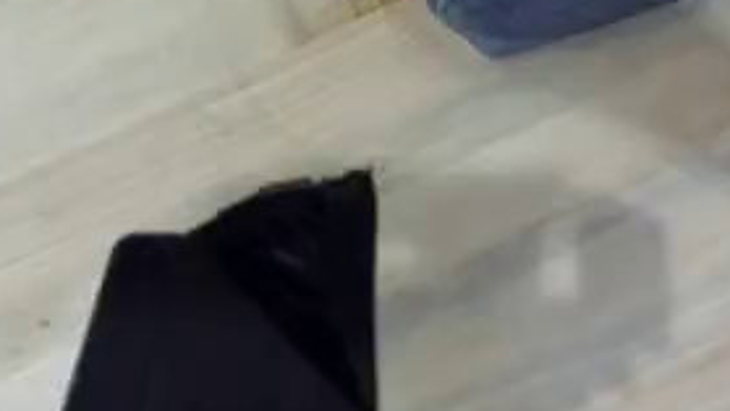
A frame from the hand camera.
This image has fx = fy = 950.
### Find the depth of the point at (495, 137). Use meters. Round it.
0.50 m

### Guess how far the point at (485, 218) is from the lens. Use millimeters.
496 mm

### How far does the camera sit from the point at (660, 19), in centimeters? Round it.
50 cm

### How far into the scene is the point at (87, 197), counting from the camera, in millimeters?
496 mm

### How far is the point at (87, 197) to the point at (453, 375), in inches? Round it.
8 in

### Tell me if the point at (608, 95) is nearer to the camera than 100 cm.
Yes

